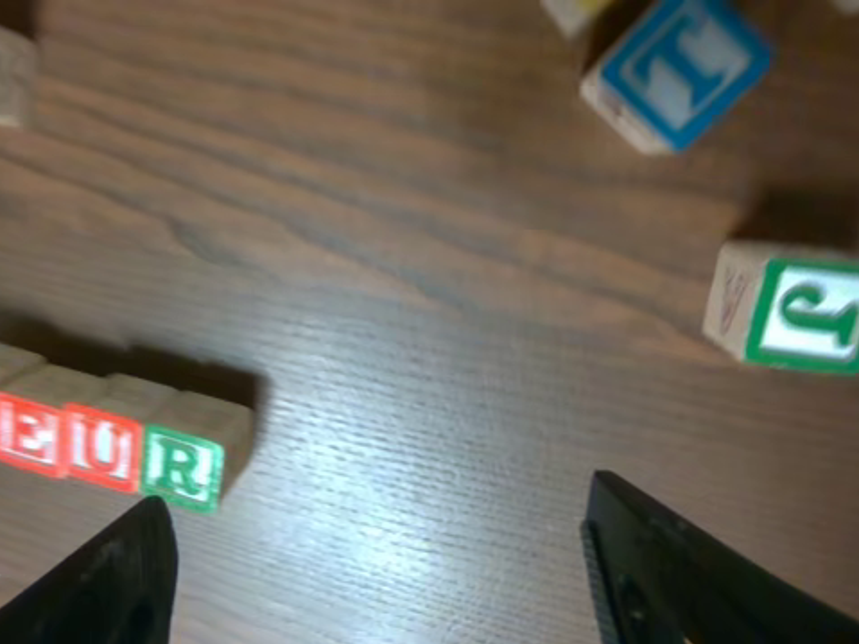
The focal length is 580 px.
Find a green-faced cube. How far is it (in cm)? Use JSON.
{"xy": [795, 305], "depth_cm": 15.4}
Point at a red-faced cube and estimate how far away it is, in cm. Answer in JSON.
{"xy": [103, 422], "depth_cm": 20.7}
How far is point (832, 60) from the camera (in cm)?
16.3
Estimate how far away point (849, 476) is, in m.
0.192
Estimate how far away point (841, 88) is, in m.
0.164
